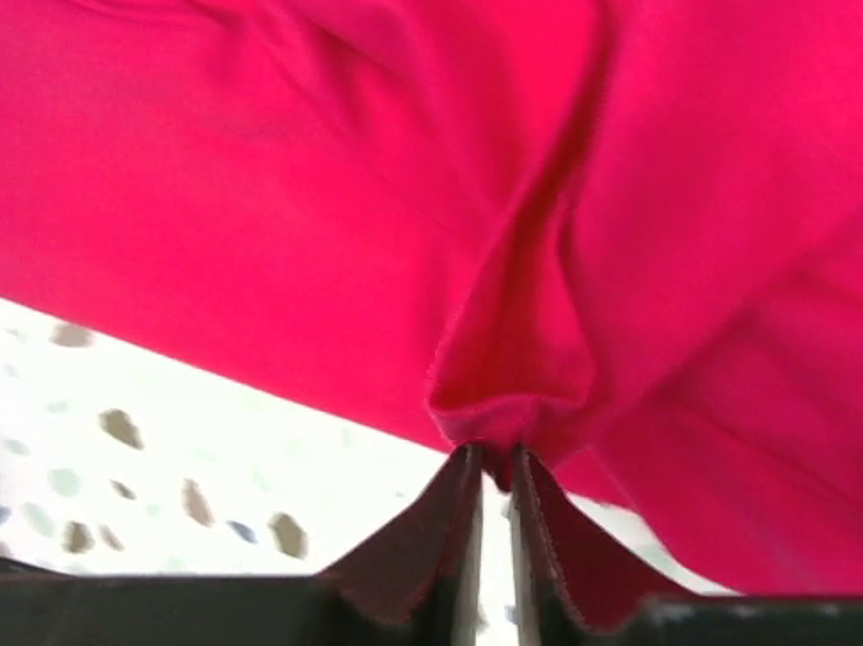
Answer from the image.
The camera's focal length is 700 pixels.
Question: Tell me how far into the scene the cloth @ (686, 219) sits, measured from the camera.
Answer: 0.155 m

Question: Tell me the sideways distance I'd have to cover to line up with the cloth.
Answer: 0.042 m to the right

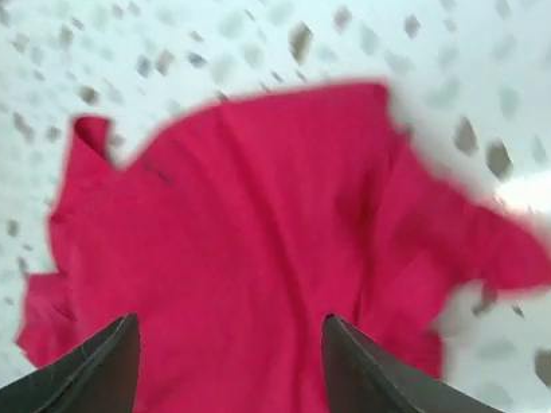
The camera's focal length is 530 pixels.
Question: Tell me how far into the scene the pink cloth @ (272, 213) sits, measured from the camera.
Answer: 0.356 m

Question: Tell me the sideways distance I'd have to cover to line up with the pink cloth.
Answer: 0.027 m to the right

